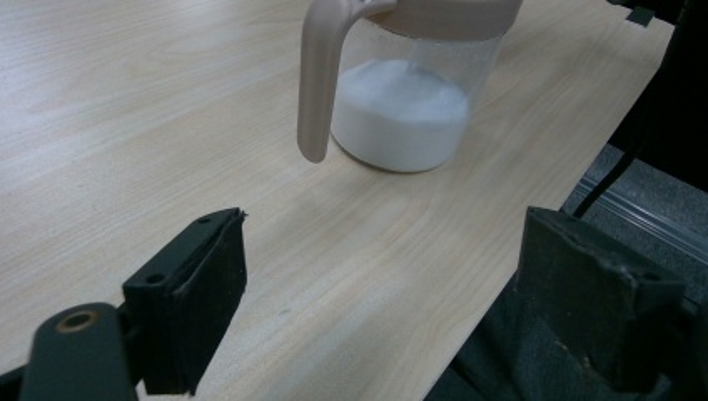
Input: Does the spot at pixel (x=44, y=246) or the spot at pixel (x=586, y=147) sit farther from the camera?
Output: spot at pixel (x=586, y=147)
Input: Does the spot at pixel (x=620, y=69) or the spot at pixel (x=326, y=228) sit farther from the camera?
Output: spot at pixel (x=620, y=69)
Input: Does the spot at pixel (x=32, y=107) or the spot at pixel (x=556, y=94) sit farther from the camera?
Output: spot at pixel (x=556, y=94)
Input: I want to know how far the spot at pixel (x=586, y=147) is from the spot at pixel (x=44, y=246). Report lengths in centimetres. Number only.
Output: 29.2
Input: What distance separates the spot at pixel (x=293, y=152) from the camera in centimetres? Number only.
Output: 19.8
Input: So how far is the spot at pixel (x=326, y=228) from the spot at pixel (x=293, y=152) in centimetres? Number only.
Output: 5.3
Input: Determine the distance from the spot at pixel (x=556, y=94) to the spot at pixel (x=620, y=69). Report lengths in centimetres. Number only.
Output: 9.2
